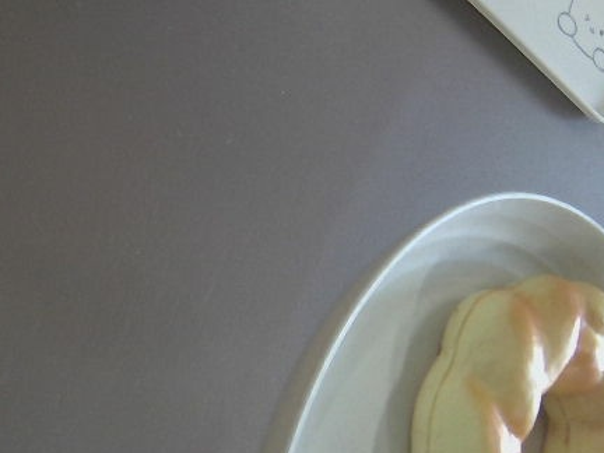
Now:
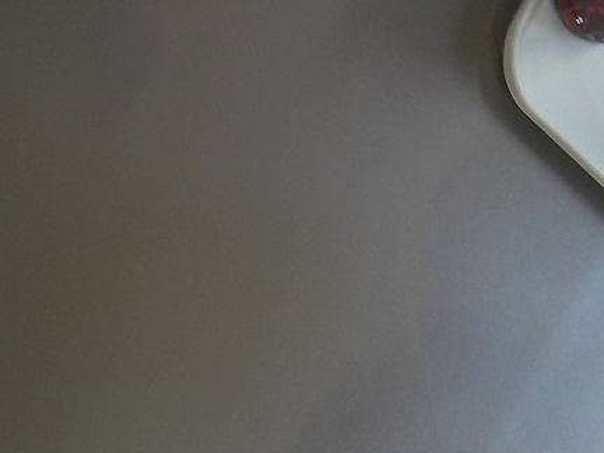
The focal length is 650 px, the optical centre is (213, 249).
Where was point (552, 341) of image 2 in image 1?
[451, 193]
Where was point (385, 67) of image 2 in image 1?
out of view
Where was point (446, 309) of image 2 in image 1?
[333, 157]
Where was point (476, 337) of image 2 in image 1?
[367, 187]
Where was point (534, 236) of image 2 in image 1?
[426, 80]
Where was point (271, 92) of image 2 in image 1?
out of view
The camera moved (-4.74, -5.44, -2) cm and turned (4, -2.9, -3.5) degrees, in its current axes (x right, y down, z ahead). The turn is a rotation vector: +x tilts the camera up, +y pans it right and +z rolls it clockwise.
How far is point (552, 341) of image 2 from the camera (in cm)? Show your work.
Same point in image 1: (451, 193)
Lens distortion: small
Corrected for the turn = (451, 193) rotated by (-4, 2.9, 3.5) degrees = (490, 254)
Disparity in y = 254 − 341 = -87 px
Pixels from centre = 254 − 249 = 5 px
Depth = (focal length × move down − pixels from centre × move ahead) ÷ disparity = (650 × (-5.44) − 5 × (-2)) ÷ (-87) = (-3536 − (-10)) ÷ (-87) = -3526 ÷ (-87) = 40.5 cm
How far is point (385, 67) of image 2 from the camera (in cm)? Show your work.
Same point in image 1: out of view, so can't triangulate
Estimated depth ≈ 33.3 cm
